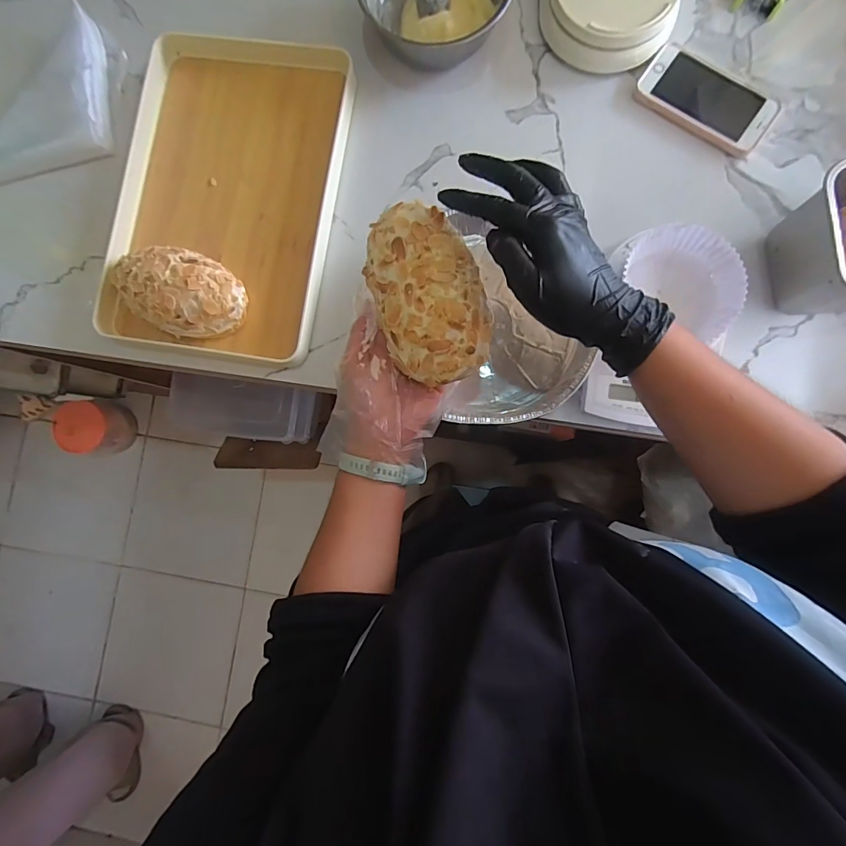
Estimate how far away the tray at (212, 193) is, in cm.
46.3
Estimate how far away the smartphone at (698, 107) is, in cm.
44.3
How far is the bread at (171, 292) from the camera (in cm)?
44.4
